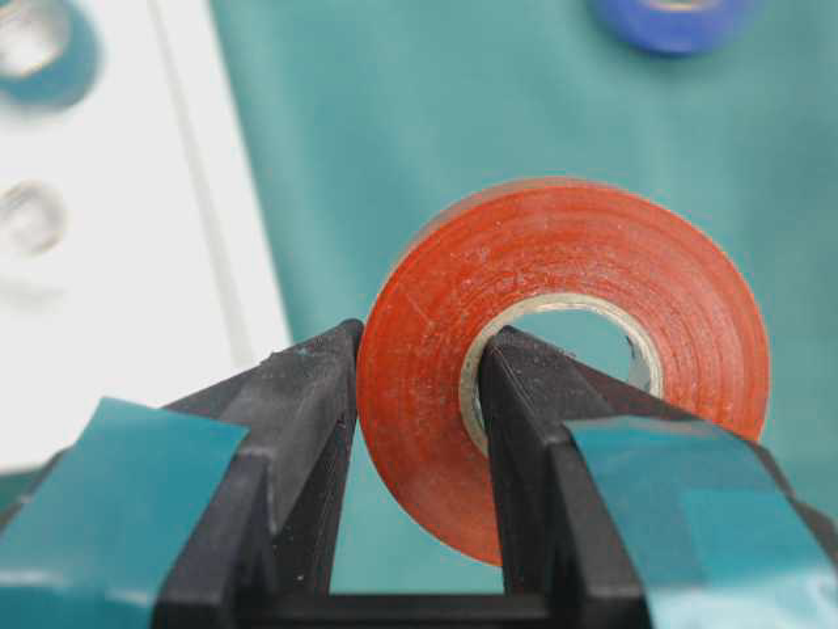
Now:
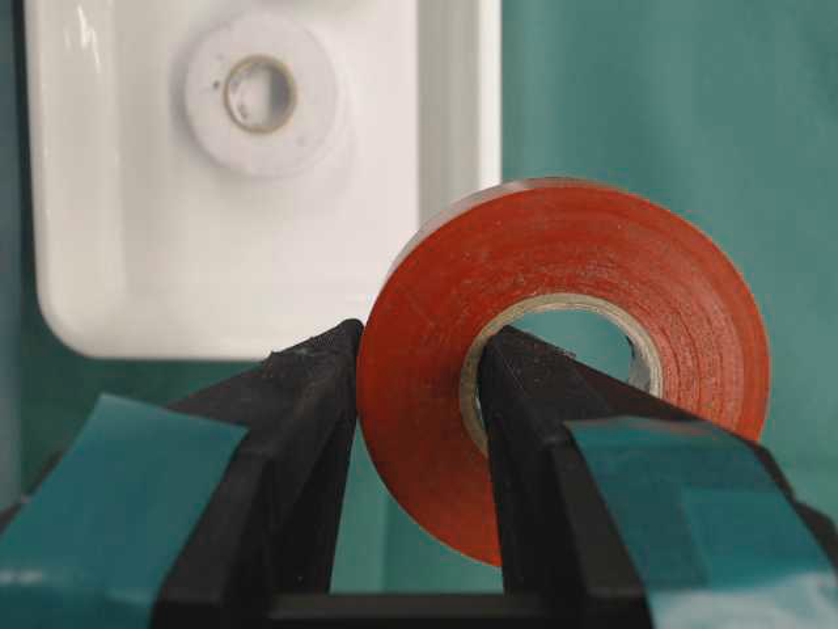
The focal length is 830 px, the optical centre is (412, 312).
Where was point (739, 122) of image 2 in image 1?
[472, 157]
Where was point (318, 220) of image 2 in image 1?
[114, 321]
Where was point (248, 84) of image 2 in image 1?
[20, 212]
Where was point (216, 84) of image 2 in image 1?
out of view
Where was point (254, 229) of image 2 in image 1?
[57, 342]
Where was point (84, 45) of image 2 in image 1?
out of view
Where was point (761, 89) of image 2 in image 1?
[484, 123]
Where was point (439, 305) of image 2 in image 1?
moved
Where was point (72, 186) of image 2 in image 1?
out of view
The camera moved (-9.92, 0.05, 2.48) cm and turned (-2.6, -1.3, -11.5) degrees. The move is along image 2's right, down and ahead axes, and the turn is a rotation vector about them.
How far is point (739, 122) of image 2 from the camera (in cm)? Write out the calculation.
Match in image 1: (472, 157)
Lens distortion: small
Corrected for the turn = (472, 157) rotated by (2.6, 1.3, 11.5) degrees = (525, 135)
Parallax in x = 525 - 739 = -214 px
Pixels from centre = 525 - 412 = 113 px
Depth = (focal length * move right - pixels from centre * move ahead) / parallax = (830 * (-9.92) - 113 * 2.48) / (-214) = (-8233.6 - 280.24) / (-214) = -8513.84 / (-214) = 39.8 cm
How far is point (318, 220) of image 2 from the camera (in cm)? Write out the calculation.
Match in image 1: (114, 321)
Lens distortion: small
Corrected for the turn = (114, 321) rotated by (2.6, 1.3, 11.5) degrees = (142, 226)
Parallax in x = 142 - 318 = -176 px
Pixels from centre = 142 - 412 = -270 px
Depth = (focal length * move right - pixels from centre * move ahead) / parallax = (830 * (-9.92) - (-270) * 2.48) / (-176) = (-8233.6 - (-669.6)) / (-176) = -7564 / (-176) = 43.0 cm
